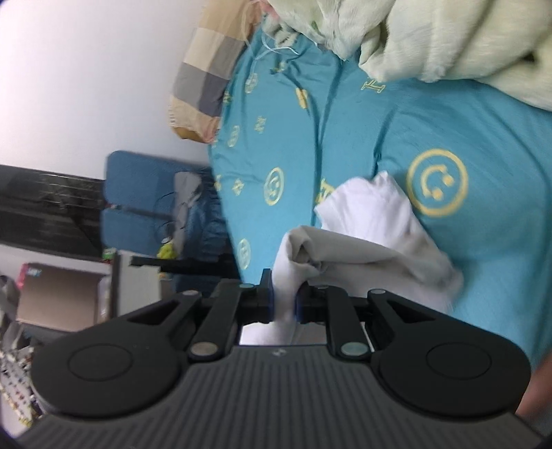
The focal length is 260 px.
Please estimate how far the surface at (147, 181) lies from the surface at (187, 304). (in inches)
59.0

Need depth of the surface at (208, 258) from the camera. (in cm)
132.8

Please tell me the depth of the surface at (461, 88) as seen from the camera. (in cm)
21.7

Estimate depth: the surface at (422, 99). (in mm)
269

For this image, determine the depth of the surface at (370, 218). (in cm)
25.5

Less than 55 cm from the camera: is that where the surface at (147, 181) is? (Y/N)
N

